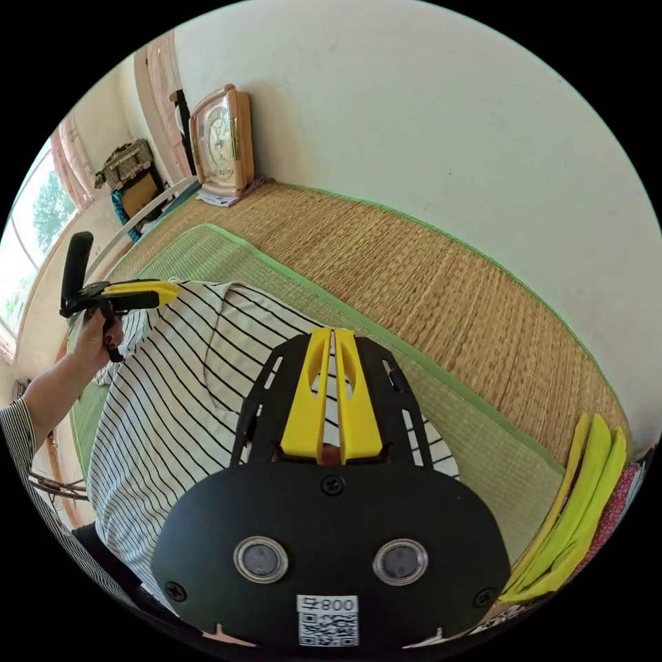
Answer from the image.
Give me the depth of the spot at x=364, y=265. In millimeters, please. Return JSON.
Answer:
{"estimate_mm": 308}
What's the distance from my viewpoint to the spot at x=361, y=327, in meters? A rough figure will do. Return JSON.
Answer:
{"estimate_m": 0.26}
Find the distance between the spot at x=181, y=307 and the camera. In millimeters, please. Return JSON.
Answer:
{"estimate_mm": 288}
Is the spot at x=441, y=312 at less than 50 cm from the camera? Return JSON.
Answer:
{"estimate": true}
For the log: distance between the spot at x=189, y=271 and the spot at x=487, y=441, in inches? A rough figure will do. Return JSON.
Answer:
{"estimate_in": 24}
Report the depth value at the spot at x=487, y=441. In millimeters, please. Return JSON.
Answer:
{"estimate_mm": 182}
